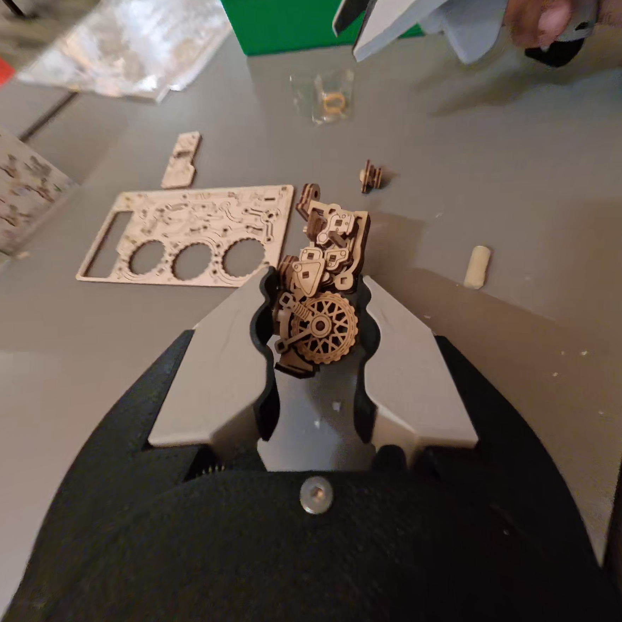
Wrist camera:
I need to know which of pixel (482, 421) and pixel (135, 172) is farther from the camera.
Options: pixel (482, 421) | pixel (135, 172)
pixel (135, 172)
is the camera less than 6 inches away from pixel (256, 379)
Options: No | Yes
Yes
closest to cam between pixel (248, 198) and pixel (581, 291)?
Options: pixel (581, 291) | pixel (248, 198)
pixel (581, 291)
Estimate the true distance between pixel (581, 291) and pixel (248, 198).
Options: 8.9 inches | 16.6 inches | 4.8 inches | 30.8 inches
8.9 inches
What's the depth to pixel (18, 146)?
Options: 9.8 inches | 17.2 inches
9.8 inches
